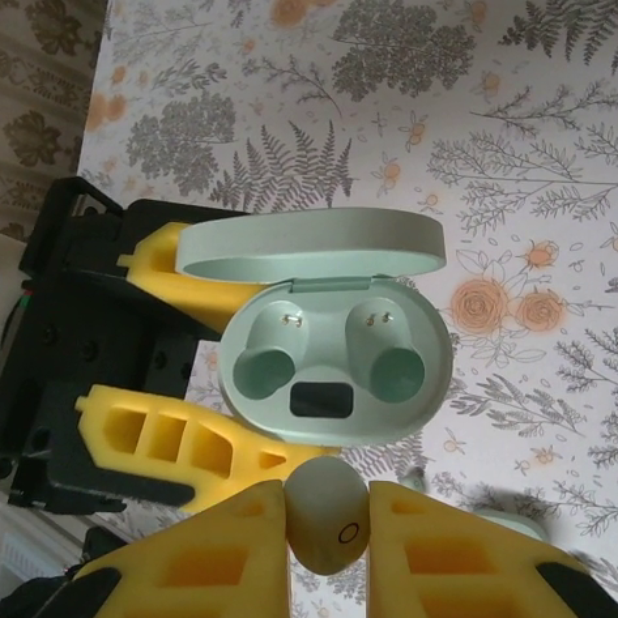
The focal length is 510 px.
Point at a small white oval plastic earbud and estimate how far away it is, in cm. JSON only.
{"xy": [325, 495], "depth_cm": 8.4}
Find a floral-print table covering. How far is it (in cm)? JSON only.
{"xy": [561, 130], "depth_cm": 34.7}
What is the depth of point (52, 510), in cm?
15.1
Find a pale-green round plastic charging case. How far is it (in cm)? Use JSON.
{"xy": [335, 358], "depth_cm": 12.2}
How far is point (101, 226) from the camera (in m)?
0.149
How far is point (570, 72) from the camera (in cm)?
34.6
